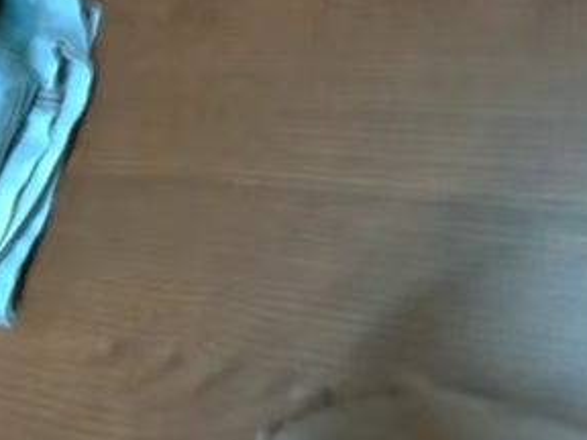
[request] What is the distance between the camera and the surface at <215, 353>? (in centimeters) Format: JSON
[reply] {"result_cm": 32.5}
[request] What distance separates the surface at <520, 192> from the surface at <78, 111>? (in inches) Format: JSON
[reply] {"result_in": 9.2}
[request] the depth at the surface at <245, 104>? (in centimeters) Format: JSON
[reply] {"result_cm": 34.6}
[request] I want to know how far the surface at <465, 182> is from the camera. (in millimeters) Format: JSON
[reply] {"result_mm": 307}
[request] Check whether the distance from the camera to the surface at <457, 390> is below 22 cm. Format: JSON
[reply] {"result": false}
